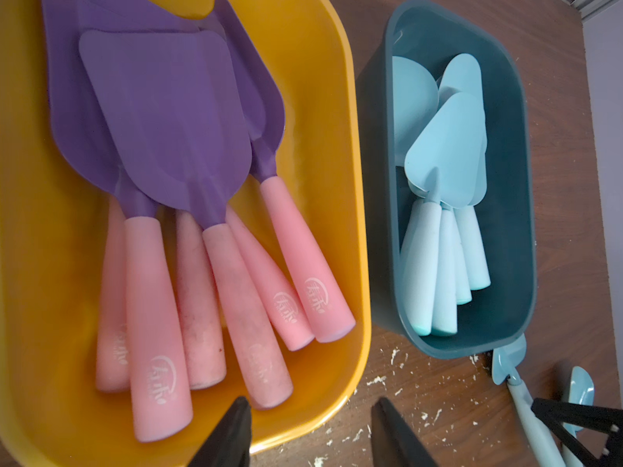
**How distant is the point at (88, 307) from the yellow storage box seen at (356, 203)?**
16.7 cm

**Is the camera more than 9 cm away from the yellow storage box seen at (356, 203)?**
Yep

**Which sits in front relative to the camera, the point at (480, 264) or the point at (119, 247)?**
The point at (119, 247)

**Depth to the point at (332, 260), please.**
18.1 cm

